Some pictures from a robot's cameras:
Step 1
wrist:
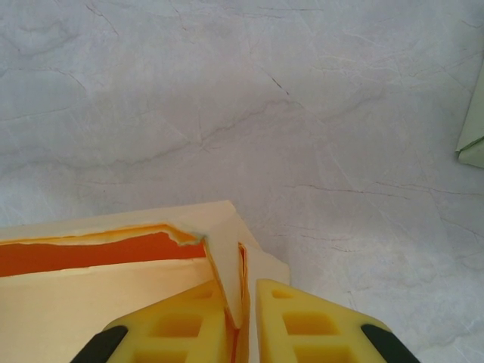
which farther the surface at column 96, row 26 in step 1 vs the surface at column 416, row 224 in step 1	the surface at column 96, row 26 in step 1
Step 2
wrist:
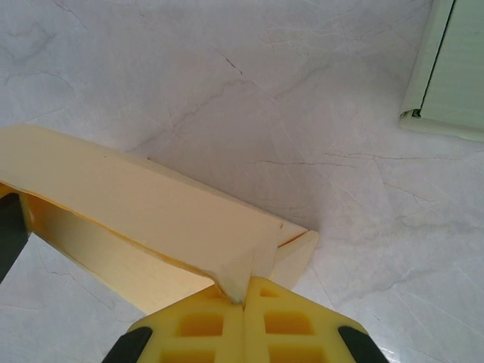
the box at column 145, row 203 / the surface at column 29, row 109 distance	28 centimetres
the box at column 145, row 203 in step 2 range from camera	10 centimetres
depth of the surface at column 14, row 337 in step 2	34 centimetres
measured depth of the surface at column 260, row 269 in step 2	10 centimetres
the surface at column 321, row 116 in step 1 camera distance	20 centimetres
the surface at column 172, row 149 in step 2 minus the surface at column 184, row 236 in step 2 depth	15 centimetres
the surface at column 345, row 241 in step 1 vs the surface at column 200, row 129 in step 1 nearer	the surface at column 345, row 241 in step 1
